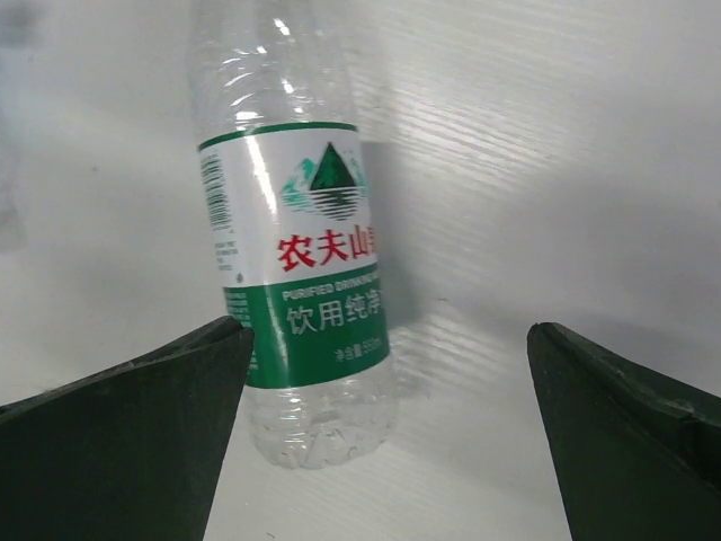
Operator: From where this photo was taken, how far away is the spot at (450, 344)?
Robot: 8.6 inches
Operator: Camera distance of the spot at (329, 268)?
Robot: 6.8 inches
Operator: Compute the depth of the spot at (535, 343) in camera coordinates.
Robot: 5.5 inches
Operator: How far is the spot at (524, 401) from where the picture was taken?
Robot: 8.3 inches
